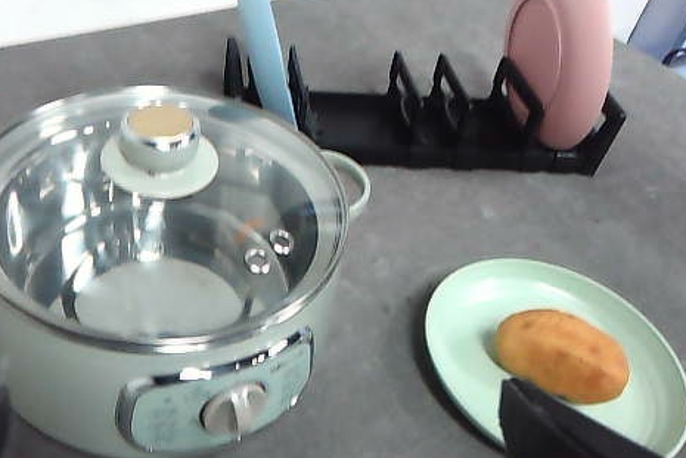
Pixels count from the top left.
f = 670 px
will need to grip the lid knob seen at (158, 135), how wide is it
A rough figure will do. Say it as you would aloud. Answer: two inches
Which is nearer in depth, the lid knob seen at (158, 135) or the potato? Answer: the lid knob
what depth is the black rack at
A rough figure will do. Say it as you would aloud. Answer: twenty-nine inches
